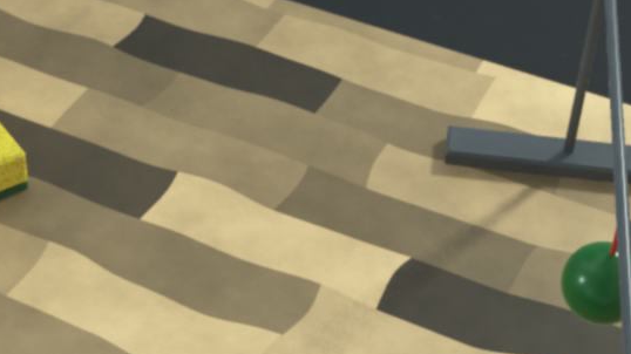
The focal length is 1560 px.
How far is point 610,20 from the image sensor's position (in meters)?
0.889

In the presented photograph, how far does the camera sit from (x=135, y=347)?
35.56 inches

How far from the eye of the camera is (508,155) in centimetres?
103.3

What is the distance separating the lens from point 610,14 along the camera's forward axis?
89.4 cm

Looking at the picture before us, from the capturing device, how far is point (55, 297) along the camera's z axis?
3.052 feet
